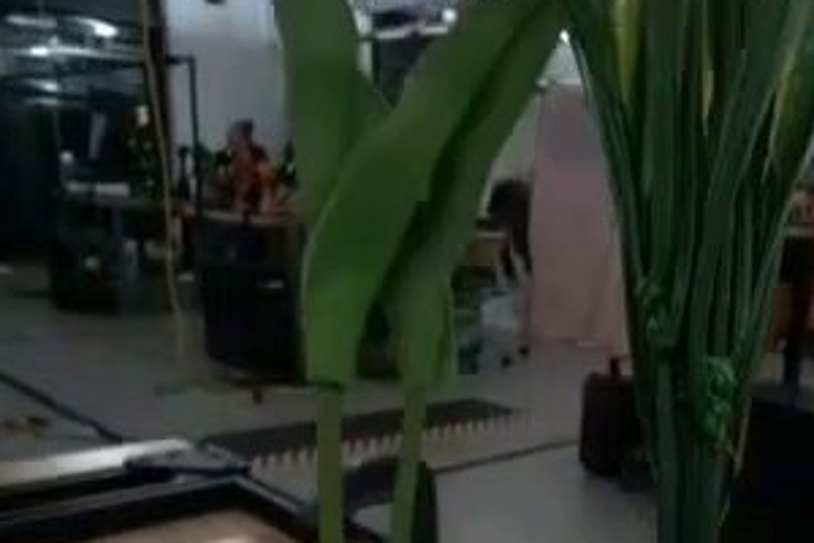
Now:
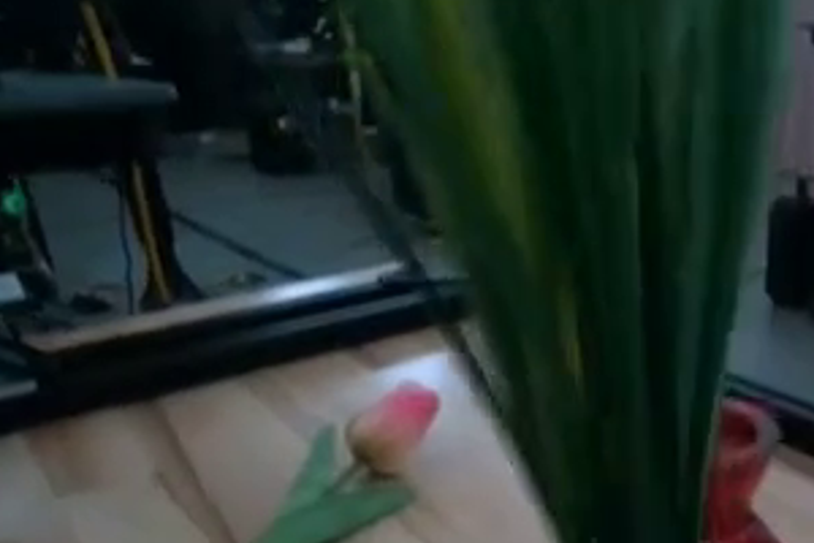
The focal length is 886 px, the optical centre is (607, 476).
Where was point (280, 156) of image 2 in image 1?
[84, 294]
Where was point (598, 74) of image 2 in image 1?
moved
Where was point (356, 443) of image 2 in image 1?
out of view
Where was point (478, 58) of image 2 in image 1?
moved
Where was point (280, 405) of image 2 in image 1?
out of view
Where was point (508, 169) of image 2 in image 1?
moved
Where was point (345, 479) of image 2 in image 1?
out of view
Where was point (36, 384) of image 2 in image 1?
out of view
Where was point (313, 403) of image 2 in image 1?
out of view
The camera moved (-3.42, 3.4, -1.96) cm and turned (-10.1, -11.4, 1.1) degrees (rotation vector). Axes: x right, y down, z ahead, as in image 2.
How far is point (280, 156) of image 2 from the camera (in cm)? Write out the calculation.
In image 1: (84, 294)
Lens distortion: small
Corrected for the turn = (84, 294) rotated by (10.1, 11.4, -1.1) degrees = (276, 156)
Parallax in x = 276 - 280 = -4 px, too small to triangulate
Estimated depth ~ 553.2 cm
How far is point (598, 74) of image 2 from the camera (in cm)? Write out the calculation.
In image 1: it moved, so can't triangulate
Estimated depth ~ 6.1 cm
